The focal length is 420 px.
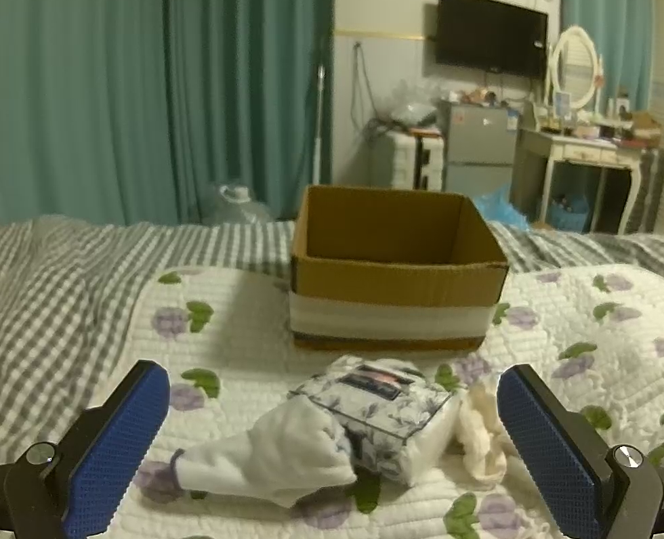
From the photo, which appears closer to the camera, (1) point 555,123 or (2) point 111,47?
(2) point 111,47

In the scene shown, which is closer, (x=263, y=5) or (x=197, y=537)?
(x=197, y=537)

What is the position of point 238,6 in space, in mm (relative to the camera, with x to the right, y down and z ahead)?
(-505, -1419, 1902)

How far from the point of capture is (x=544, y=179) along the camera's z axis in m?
2.032

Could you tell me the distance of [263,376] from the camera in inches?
16.31

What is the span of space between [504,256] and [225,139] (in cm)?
211.8

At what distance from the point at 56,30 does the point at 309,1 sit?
148.9 centimetres

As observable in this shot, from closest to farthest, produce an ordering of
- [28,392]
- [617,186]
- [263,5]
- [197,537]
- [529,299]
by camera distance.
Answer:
[197,537], [28,392], [529,299], [263,5], [617,186]

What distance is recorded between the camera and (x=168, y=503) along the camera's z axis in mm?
272

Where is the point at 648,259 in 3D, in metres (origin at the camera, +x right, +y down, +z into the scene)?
(0.539, -0.010, 0.565)

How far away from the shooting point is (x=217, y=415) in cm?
36.4

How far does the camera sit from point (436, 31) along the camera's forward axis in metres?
2.003

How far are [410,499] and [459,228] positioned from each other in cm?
38.2

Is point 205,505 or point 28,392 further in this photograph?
point 28,392

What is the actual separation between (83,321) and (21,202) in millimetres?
735

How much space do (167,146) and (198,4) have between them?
32.42 inches

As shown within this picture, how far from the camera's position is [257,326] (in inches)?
18.31

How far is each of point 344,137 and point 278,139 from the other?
14.72 inches

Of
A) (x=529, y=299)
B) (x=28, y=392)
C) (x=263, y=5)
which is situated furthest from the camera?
(x=263, y=5)

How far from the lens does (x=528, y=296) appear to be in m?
0.529

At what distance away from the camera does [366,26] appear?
78.57 inches

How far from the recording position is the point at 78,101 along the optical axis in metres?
1.116

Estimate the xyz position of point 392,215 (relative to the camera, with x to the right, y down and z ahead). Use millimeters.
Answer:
(82, -72, 558)
